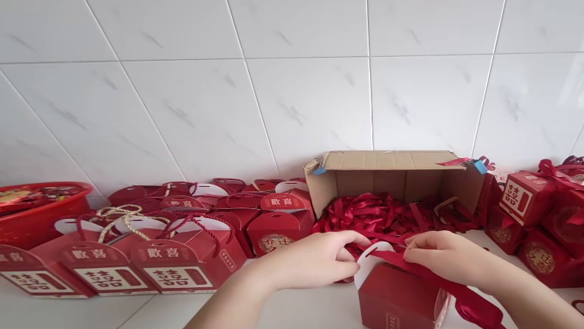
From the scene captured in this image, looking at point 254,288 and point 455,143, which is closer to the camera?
point 254,288

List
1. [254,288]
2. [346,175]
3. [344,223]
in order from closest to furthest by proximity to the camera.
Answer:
[254,288] → [344,223] → [346,175]

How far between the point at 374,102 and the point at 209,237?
47.6cm

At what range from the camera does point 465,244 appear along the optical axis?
0.548 ft

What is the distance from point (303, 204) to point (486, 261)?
386 millimetres

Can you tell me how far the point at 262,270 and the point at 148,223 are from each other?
13.98 inches

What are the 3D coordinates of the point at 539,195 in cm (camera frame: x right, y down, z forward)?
(35.6, 5.0, 25.8)

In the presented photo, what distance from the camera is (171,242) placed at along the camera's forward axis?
15.04 inches

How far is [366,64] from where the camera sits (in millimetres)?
529

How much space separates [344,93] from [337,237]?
454 millimetres

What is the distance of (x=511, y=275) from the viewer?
12.8 centimetres

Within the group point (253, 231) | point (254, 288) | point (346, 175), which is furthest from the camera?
point (346, 175)

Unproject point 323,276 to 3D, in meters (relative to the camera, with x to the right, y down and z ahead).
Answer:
(0.022, 0.125, 0.191)

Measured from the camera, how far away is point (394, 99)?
1.765ft

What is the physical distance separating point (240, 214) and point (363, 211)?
250mm

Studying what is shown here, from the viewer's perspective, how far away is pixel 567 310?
0.330ft

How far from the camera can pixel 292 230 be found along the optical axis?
0.422 metres

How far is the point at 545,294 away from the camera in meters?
0.112

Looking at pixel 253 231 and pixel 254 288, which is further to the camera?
pixel 253 231

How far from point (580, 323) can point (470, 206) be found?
15.77 inches

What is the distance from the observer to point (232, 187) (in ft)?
2.316

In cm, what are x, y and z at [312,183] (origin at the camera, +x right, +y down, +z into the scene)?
(4.1, 5.3, 52.6)
